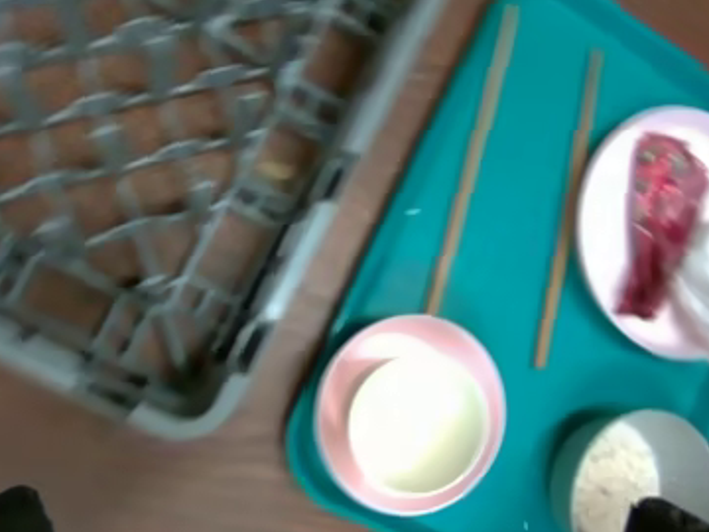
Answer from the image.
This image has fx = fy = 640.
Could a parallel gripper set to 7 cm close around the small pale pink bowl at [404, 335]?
no
